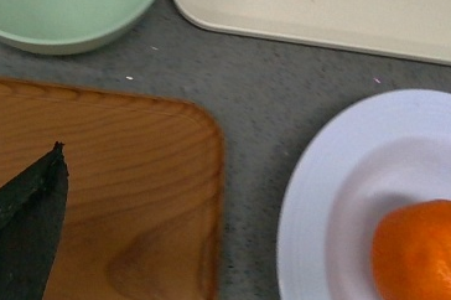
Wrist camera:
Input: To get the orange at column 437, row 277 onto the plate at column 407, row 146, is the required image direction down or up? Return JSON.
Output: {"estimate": "up"}
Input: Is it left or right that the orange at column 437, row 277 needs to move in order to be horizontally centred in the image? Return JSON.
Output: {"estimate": "left"}
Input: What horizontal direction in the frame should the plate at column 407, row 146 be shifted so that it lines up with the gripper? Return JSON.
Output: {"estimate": "left"}
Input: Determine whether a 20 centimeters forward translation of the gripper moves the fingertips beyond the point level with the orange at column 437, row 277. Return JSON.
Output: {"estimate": true}
